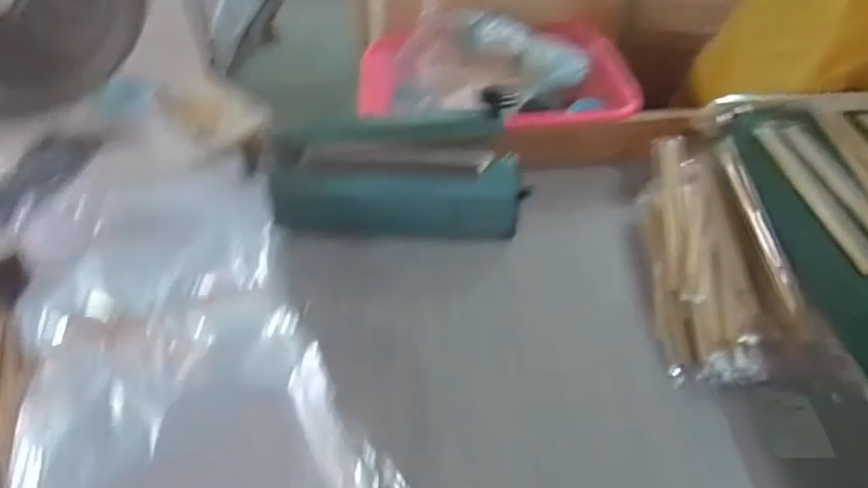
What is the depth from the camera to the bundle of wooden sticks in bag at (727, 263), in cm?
62.1
